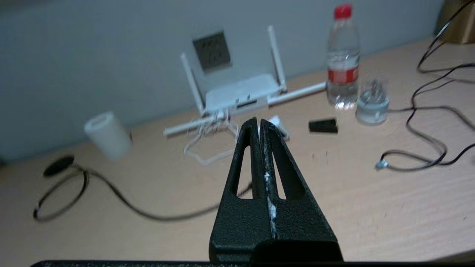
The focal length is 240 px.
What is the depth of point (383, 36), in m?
0.759
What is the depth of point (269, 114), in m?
0.653
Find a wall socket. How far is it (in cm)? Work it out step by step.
Location: (210, 45)
Endpoints: (207, 36), (217, 68)
Apparent span = √((217 − 207)² + (68 − 36)²) = 34 px
Real span ≈ 9.6 cm
Depth = focal length × real span ÷ apparent span = 240 × 9.6 ÷ 34 = 67.8 cm
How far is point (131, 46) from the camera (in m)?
0.681
